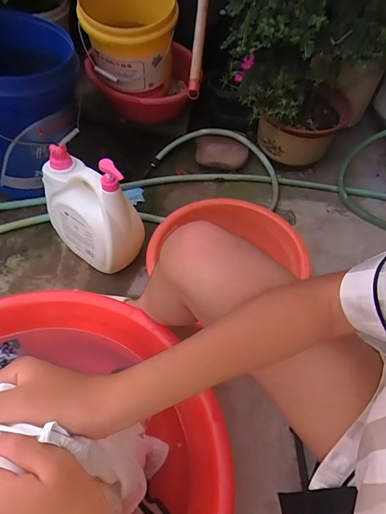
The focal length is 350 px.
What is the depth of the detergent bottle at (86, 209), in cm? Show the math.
Endpoints: (62, 144), (117, 272)
Real size: about 32.2 cm
Apparent size = sqrt((117 - 62)^2 + (272 - 144)^2) = 139 px
Depth = focal length * real size / apparent size = 350 * 32.2 / 139 = 81.1 cm
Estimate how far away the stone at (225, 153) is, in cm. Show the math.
Endpoints: (195, 149), (248, 158)
Real size: about 17.2 cm
Apparent size = sqrt((248 - 195)^2 + (158 - 149)^2) = 54 px
Depth = focal length * real size / apparent size = 350 * 17.2 / 54 = 111.5 cm
